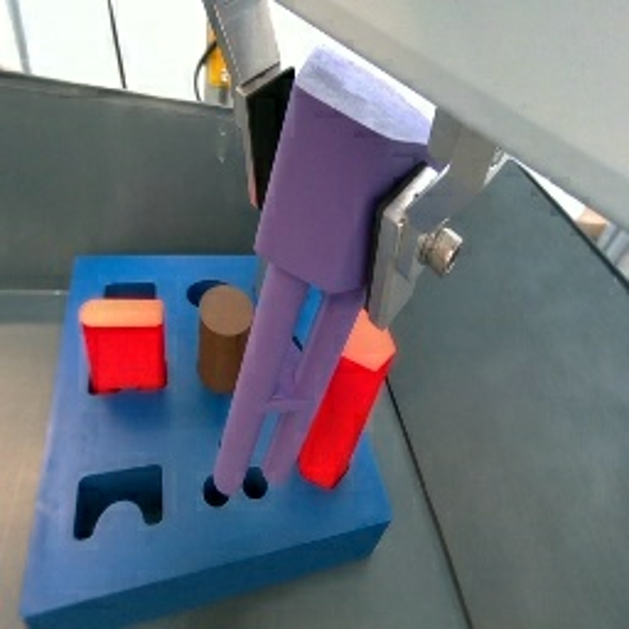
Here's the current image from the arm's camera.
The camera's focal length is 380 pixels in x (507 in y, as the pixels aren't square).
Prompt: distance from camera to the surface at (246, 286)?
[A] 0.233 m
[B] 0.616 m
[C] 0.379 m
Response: C

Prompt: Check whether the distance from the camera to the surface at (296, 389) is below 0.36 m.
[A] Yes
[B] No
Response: A

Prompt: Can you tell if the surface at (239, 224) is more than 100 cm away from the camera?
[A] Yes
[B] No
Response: B

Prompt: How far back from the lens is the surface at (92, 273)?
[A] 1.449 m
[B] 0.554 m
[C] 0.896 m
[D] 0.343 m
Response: D

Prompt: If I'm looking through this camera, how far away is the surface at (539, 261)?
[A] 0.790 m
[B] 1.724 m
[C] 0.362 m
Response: C

